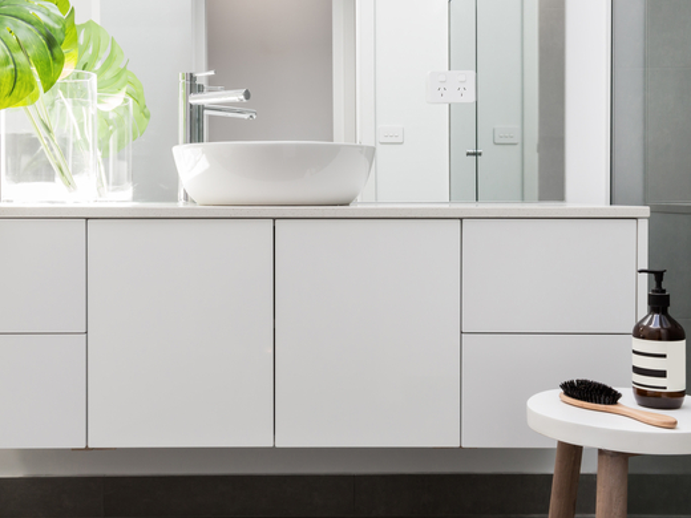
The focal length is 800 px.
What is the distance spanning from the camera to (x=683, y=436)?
121 centimetres

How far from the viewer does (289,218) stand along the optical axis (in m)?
1.51

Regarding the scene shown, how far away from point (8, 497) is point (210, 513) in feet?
1.69

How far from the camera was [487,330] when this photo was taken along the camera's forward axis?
5.10 ft

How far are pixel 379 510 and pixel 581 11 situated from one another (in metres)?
1.33

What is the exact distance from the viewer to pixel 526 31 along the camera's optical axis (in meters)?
1.98

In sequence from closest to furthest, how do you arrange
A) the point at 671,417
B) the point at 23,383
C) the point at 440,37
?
the point at 671,417
the point at 23,383
the point at 440,37

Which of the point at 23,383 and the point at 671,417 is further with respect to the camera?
the point at 23,383

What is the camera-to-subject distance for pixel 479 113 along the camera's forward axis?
198 centimetres

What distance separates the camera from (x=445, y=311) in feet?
5.06

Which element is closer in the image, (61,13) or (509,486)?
(61,13)

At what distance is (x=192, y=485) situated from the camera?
2041mm

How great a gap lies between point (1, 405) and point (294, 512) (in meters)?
0.86

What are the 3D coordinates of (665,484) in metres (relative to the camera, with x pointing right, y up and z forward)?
(0.67, -0.47, 1.76)

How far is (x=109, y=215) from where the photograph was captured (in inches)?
58.2

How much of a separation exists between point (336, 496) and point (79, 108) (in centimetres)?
116

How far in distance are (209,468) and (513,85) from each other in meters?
1.23

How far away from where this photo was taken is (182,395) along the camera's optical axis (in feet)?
4.96

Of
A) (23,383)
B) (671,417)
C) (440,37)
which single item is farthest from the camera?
(440,37)

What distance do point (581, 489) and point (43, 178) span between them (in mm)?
1535

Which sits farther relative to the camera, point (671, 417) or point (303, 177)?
point (303, 177)

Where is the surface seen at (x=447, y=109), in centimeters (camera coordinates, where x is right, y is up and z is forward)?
(25, 37, 197)

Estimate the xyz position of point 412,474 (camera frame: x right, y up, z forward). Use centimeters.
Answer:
(17, -55, 209)
